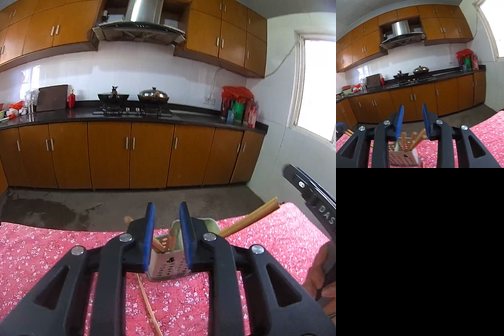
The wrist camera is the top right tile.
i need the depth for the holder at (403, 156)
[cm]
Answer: 19.0 cm
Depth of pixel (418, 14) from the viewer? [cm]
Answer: 131.6 cm
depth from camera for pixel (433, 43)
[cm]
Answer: 169.6 cm
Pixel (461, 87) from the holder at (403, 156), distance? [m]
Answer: 1.449 m
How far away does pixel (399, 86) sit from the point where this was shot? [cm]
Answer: 135.7 cm
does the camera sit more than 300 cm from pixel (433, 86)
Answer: No
